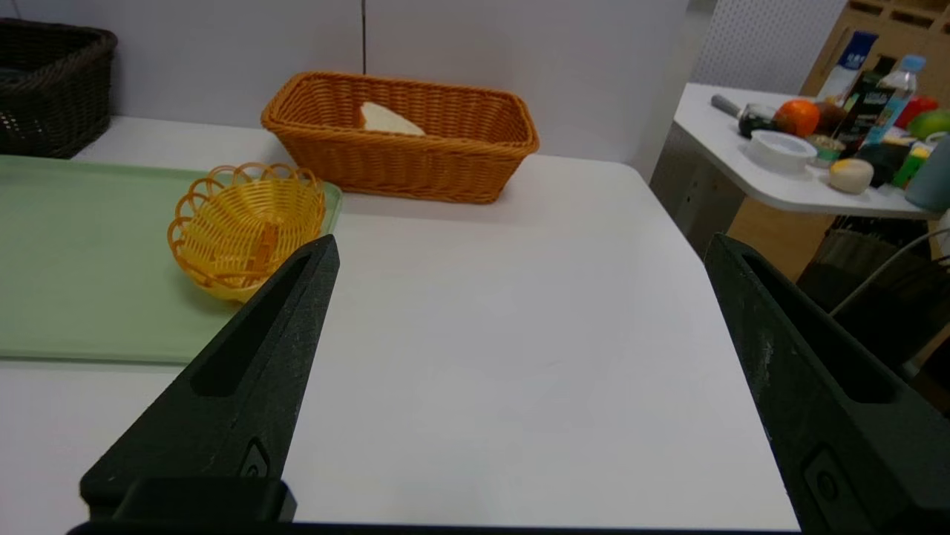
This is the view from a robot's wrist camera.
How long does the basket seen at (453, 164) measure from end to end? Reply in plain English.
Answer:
The actual length of the basket seen at (453, 164) is close to 27.0 centimeters.
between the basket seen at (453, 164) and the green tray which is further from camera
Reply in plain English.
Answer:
Comparing the basket seen at (453, 164) with the green tray, the object at greater depth is the basket.
